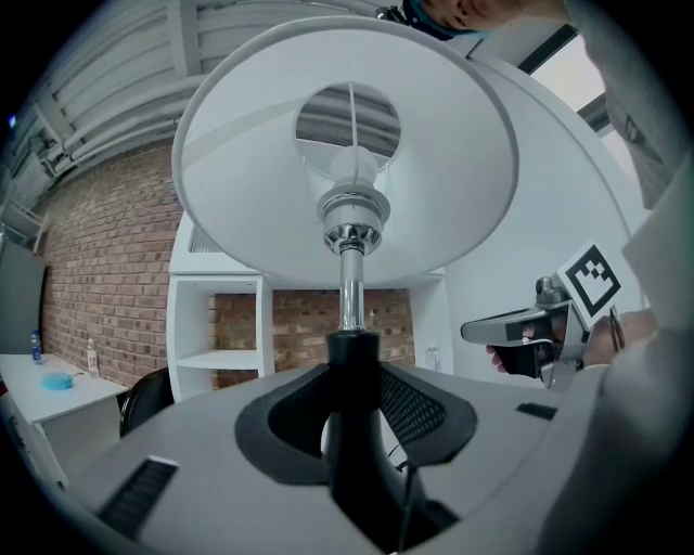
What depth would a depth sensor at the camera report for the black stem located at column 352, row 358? Roughly 3.7 inches
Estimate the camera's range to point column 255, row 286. Roughly 19.3 inches
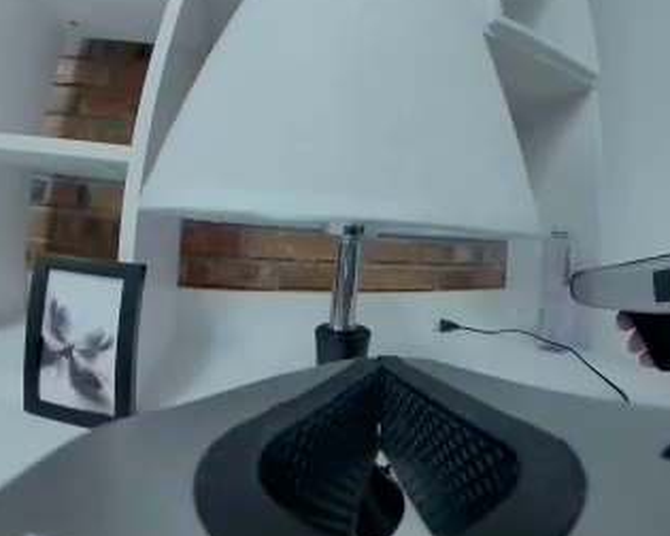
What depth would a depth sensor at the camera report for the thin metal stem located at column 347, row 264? Roughly 7.6 inches
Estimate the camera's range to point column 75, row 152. Roughly 9.9 inches
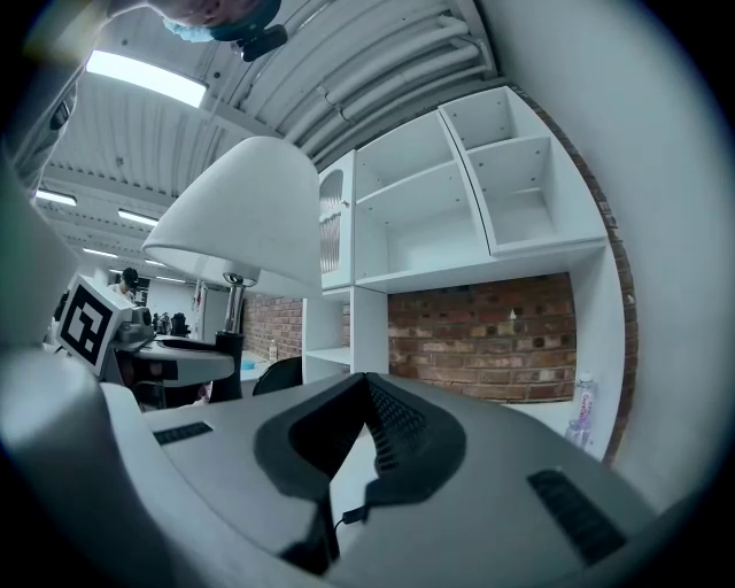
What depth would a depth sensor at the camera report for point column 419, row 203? Roughly 24.1 inches
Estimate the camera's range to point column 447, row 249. Roughly 24.9 inches
